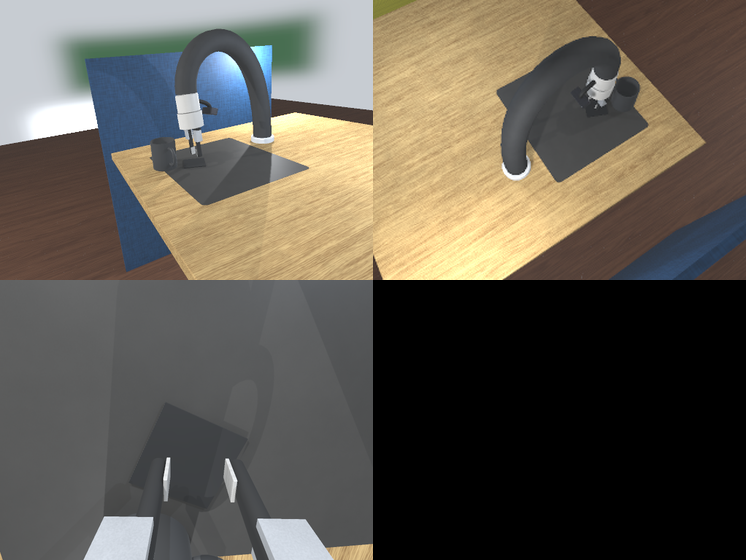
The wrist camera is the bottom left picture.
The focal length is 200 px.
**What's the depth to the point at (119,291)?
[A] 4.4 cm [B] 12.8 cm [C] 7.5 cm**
[B]

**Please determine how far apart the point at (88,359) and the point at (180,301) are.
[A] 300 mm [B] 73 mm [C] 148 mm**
[B]

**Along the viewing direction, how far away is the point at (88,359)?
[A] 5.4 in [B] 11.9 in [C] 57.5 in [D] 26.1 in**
[A]

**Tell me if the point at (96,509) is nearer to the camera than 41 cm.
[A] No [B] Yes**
[B]

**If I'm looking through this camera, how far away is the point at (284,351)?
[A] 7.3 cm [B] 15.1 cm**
[B]

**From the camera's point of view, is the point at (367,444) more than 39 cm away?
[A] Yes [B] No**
[B]

